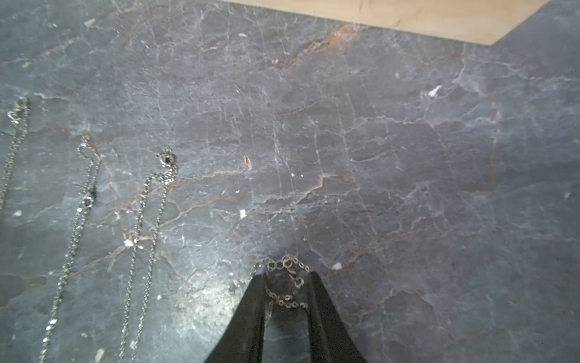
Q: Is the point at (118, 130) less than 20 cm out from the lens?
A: Yes.
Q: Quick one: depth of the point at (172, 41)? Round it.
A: 0.12 m.
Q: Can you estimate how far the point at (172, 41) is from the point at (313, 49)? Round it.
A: 0.08 m.
